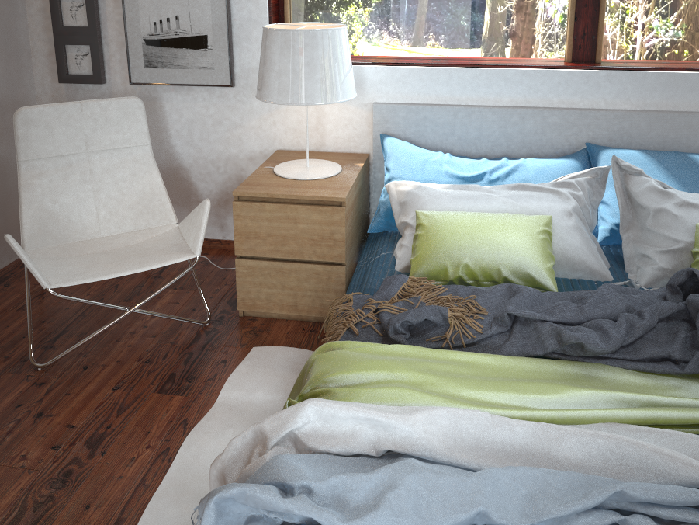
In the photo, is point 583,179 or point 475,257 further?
point 583,179

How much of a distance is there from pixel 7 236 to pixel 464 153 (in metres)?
1.79

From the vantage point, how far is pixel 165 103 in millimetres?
3079

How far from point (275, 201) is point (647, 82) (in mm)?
1586

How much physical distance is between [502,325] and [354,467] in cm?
62

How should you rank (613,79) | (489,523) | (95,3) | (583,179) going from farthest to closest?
(95,3)
(613,79)
(583,179)
(489,523)

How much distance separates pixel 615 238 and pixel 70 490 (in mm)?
1962

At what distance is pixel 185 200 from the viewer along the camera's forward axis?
129 inches

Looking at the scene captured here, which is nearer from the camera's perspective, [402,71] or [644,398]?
[644,398]

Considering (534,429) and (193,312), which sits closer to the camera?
(534,429)

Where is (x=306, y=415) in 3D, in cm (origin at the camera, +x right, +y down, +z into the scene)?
(-9, 32, 152)

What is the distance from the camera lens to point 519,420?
5.03 feet

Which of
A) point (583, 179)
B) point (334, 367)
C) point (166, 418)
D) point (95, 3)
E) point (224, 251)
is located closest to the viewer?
point (334, 367)

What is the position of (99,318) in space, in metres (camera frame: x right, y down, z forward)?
(-0.97, 0.21, 2.72)

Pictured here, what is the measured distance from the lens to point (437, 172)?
267 centimetres

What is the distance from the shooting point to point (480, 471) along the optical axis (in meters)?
1.40

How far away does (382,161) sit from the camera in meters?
2.98

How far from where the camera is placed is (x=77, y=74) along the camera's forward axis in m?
3.07

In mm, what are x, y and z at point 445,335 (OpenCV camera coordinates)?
(259, 189, 1898)

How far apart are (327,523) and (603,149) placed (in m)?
1.98

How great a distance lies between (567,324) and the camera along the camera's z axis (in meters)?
1.86

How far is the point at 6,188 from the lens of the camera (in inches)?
121

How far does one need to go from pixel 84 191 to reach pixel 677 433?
2220mm
